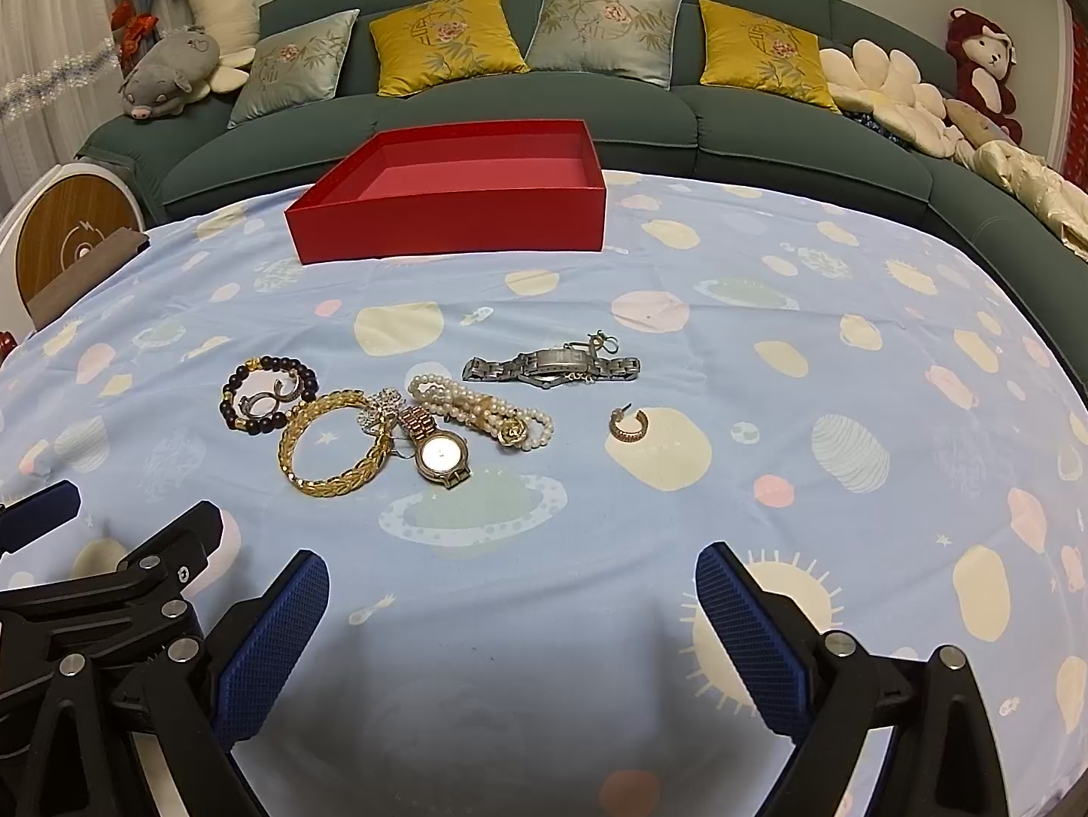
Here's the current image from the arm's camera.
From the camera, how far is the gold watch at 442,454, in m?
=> 0.191 m
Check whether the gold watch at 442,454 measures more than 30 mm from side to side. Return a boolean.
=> false
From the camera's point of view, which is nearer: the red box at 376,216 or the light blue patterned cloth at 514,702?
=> the light blue patterned cloth
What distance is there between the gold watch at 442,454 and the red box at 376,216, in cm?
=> 20.1 cm
